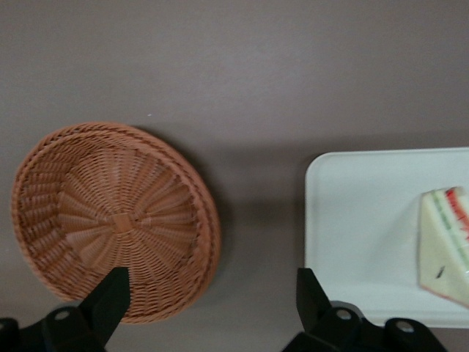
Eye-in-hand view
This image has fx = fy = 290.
Q1. Would you say the tray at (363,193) is less than 68cm from the gripper's fingertips? Reply YES or NO.
A1. YES

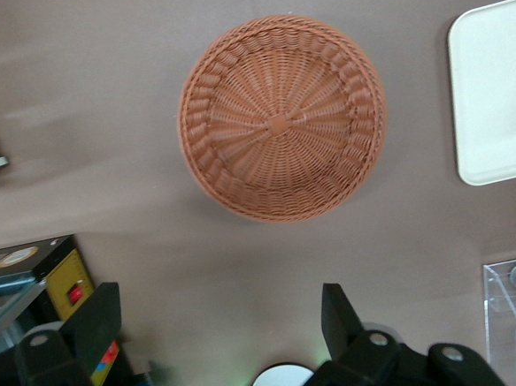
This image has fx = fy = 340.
Q2. Would you say the round reddish-brown basket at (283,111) is less than 50cm from the gripper's fingertips? Reply YES or NO.
A2. YES

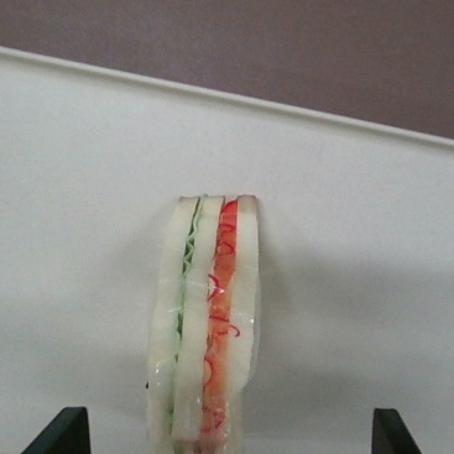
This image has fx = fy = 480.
Q3. Would you say the tray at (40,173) is less than 30cm from the gripper's fingertips? Reply YES or NO.
A3. YES

